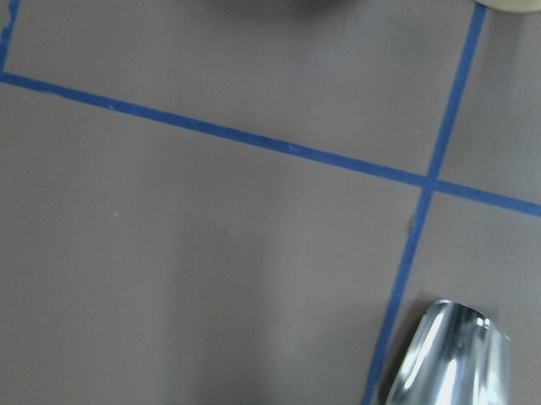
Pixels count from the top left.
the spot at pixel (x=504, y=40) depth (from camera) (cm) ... 33
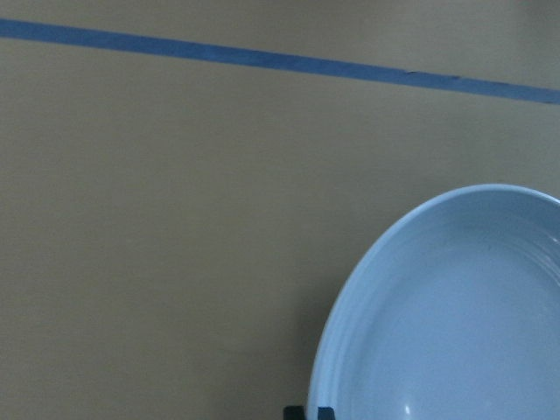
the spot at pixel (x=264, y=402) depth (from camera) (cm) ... 21
